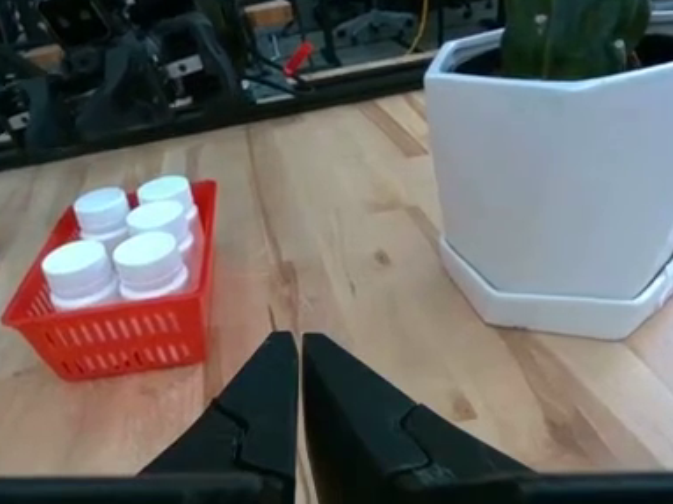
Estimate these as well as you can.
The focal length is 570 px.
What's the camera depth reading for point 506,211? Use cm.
29.9 cm
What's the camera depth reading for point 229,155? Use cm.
61.6 cm
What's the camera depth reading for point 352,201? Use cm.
49.1 cm
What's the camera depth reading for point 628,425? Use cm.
26.9 cm
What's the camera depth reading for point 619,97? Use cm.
24.7 cm
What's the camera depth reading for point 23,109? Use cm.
40.2 cm
